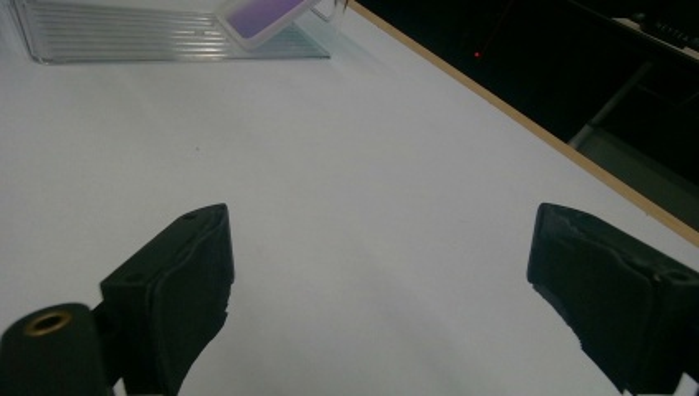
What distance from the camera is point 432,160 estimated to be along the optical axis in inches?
11.83

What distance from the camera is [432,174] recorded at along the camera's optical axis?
285mm

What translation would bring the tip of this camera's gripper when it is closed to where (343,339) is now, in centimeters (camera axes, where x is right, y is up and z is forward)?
(-1.1, -5.8, 5.2)

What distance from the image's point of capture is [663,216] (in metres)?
0.400

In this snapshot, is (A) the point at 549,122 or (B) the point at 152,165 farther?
(A) the point at 549,122

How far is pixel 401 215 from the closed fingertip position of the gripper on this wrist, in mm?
128

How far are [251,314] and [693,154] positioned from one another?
73.50 inches

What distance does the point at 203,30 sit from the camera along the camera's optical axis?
335 millimetres

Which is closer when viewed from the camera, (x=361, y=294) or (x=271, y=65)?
(x=361, y=294)

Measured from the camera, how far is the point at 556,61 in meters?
1.501

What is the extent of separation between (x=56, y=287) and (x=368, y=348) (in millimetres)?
132

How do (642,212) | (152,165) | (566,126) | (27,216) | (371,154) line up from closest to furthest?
(27,216)
(152,165)
(371,154)
(642,212)
(566,126)

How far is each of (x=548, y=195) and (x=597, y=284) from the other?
27.7 cm

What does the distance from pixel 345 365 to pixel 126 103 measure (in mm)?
211

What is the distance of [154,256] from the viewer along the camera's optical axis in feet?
0.219

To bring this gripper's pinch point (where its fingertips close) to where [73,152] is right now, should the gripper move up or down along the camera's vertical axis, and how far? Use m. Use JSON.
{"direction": "up", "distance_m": 0.031}

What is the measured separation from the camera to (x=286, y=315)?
0.163 m

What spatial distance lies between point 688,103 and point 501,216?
156.9 centimetres

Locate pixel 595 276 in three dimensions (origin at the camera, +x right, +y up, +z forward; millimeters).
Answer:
(51, -16, 73)

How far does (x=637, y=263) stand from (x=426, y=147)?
25.3 cm

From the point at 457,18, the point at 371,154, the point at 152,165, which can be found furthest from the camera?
the point at 457,18

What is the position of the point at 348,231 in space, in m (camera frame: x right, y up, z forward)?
(0.000, -0.020, 0.213)

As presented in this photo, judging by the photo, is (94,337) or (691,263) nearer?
(94,337)

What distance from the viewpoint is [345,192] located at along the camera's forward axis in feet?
0.779

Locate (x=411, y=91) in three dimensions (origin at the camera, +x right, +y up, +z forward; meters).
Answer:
(0.068, 0.115, 0.389)

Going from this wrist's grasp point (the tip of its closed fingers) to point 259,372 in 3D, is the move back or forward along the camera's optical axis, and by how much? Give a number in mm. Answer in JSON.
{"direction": "forward", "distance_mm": 31}

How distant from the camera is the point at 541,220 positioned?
91 millimetres
